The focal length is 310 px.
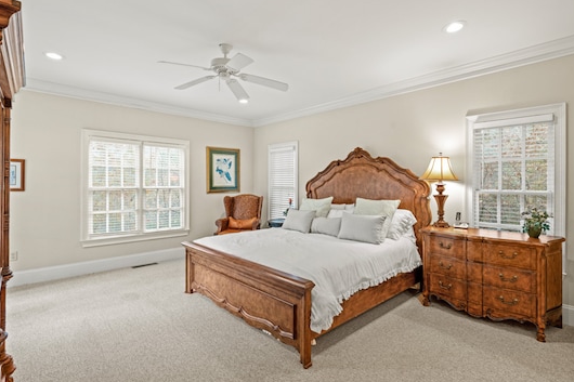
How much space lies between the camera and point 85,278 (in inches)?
184

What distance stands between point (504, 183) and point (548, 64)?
129 cm

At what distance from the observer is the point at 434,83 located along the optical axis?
13.0ft

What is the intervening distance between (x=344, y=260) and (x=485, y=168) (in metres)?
2.13

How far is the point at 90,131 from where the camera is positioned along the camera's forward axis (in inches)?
193

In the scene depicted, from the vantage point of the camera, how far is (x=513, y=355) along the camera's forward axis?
241 centimetres

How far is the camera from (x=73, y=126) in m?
4.78

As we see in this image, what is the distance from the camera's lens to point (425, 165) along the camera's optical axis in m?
4.10

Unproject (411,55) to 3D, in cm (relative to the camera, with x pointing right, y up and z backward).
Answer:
(137, 149, -338)

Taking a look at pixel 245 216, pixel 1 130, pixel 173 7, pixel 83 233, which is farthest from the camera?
pixel 245 216

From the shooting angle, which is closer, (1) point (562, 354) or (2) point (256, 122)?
(1) point (562, 354)

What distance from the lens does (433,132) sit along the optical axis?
157 inches

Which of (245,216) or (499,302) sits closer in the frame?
(499,302)

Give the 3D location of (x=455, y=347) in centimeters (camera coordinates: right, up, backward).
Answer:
(143, -133, -255)

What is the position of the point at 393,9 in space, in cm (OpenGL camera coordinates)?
(87, 148, -250)

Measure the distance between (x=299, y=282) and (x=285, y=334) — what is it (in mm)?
507

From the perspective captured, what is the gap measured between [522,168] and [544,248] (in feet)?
3.42

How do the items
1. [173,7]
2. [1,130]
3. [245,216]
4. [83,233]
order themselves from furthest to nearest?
1. [245,216]
2. [83,233]
3. [173,7]
4. [1,130]

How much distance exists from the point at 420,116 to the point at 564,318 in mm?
2740

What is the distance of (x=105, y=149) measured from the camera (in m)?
5.10

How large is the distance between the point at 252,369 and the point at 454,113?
3594 millimetres

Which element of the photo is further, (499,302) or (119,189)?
(119,189)

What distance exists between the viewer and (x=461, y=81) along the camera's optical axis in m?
3.72
